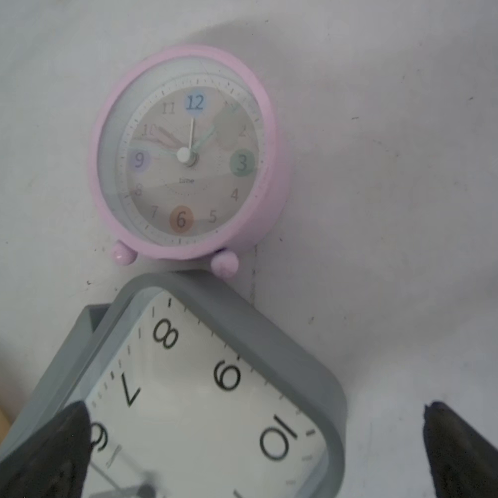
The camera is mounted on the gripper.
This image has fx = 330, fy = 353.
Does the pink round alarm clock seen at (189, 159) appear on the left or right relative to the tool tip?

My answer: left.

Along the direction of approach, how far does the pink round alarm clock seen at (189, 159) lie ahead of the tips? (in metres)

0.077 m forward.

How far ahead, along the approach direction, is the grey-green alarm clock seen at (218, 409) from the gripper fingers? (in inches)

About 0.5 in.

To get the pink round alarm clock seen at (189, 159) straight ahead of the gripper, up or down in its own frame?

Go up.

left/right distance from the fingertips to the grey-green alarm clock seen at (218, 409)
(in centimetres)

Best guess: 1.4 cm left.

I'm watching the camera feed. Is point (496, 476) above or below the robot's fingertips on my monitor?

Point (496, 476) appears below the robot's fingertips in the frame.

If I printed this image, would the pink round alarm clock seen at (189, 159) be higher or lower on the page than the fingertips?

The pink round alarm clock seen at (189, 159) is higher in the image.

